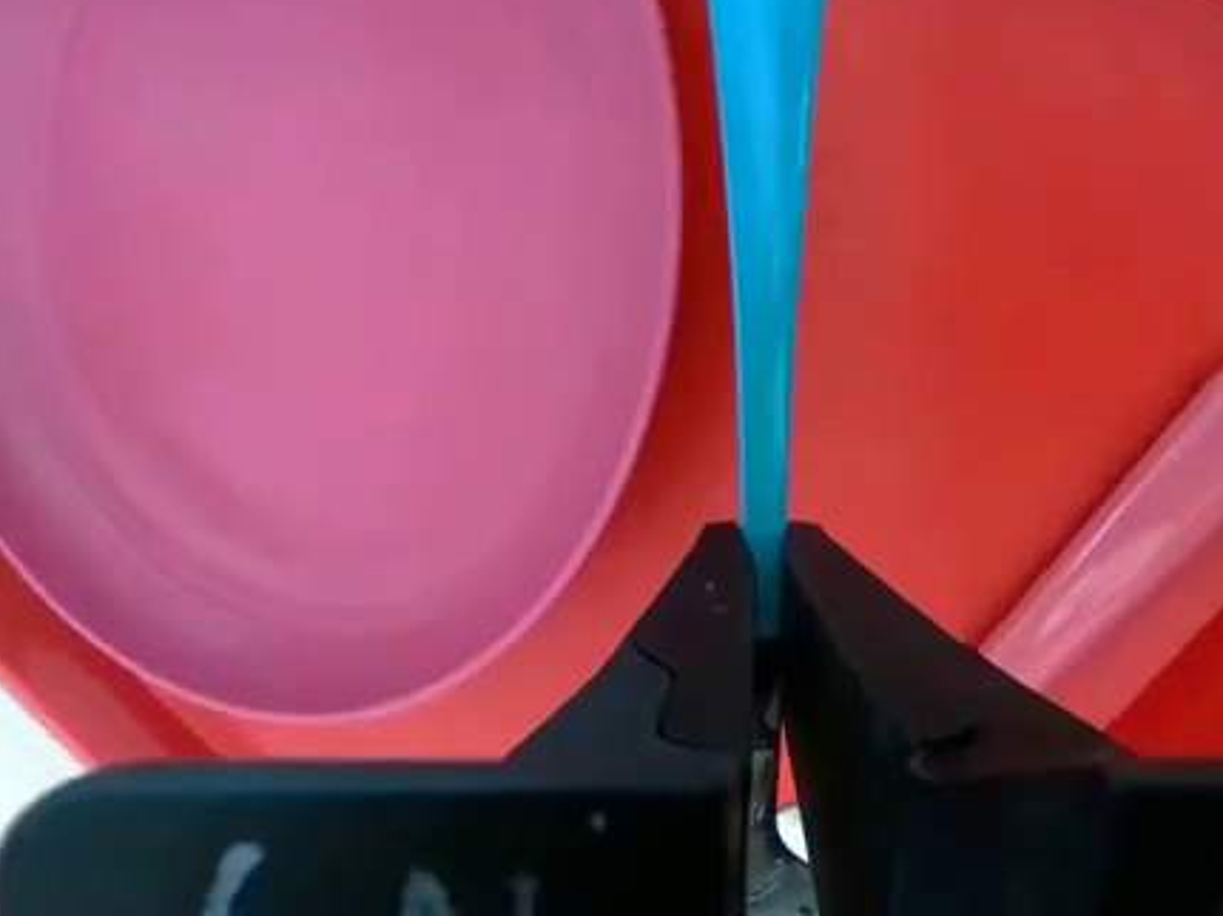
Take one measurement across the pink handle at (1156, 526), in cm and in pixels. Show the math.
Physical size ≈ 1.7 cm
Edges: (1119, 489), (1185, 555)
Size in the image = √((1185 − 1119)² + (555 − 489)²) = 93 px
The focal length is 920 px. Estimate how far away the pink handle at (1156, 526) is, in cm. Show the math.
Depth = focal length × physical size ÷ size in the image = 920 × 1.7 ÷ 93 = 16.8 cm
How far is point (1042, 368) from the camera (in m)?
0.179
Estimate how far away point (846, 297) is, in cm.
19.1
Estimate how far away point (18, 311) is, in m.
0.266
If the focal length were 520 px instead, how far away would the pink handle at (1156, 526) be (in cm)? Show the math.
Depth = focal length × physical size ÷ size in the image = 520 × 1.7 ÷ 93 = 9.5 cm
